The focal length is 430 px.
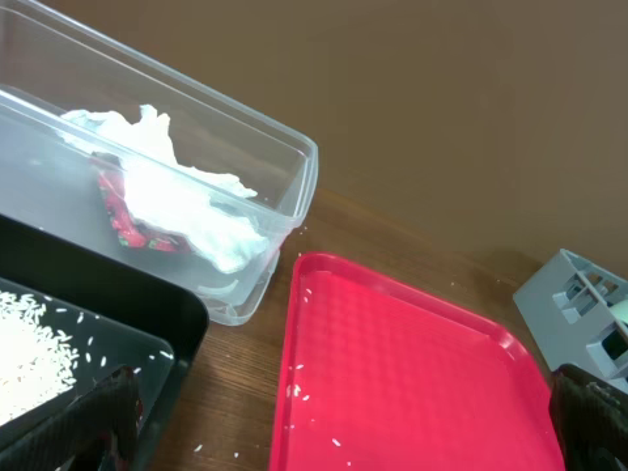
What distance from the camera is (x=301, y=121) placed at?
575 millimetres

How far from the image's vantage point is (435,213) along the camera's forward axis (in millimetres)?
632

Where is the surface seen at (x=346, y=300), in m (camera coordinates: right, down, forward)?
(0.033, 0.065, 0.426)

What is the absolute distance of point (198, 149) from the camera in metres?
0.44

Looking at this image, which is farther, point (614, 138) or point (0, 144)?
point (614, 138)

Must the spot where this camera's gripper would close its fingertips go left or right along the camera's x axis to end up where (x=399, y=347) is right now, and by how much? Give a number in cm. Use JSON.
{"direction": "right", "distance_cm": 7.6}

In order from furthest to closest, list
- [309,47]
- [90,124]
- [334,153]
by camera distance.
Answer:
[334,153], [309,47], [90,124]

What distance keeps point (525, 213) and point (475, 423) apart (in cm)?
37.4

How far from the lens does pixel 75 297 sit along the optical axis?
0.29 m

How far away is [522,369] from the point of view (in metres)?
0.46

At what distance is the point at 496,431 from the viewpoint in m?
0.37

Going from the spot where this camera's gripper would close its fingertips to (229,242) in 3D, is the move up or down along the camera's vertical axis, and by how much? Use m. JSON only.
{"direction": "up", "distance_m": 0.029}

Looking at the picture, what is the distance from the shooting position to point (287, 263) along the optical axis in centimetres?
43.4

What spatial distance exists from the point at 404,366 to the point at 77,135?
310 millimetres

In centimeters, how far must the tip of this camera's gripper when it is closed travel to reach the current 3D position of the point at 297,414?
21.8

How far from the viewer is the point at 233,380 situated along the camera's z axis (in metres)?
0.30

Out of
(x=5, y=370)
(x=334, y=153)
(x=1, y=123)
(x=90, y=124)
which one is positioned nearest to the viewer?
(x=5, y=370)

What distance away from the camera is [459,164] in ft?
1.94

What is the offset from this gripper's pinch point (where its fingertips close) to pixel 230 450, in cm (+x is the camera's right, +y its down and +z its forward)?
(-5.6, 9.5, 16.2)

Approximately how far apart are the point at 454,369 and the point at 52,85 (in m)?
0.48

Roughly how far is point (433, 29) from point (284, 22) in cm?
18.1

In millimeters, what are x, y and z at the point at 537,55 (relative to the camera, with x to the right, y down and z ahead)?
(281, -227, 511)

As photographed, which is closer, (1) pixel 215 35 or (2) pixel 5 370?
(2) pixel 5 370

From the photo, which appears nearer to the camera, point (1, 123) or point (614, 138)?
point (1, 123)

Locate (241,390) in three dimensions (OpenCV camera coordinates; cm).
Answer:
(-4.9, 10.6, 29.4)

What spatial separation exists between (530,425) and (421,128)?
379 mm

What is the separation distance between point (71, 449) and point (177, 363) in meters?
0.22
